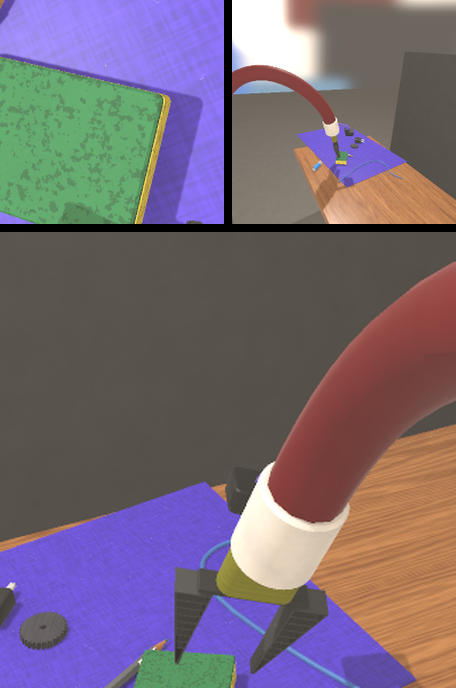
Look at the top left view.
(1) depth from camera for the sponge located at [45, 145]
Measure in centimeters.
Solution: 18 centimetres
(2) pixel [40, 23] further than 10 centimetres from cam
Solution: yep
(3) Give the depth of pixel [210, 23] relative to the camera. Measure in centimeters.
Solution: 19 centimetres
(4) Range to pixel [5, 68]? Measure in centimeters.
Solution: 18 centimetres
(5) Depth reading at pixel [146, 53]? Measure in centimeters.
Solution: 20 centimetres
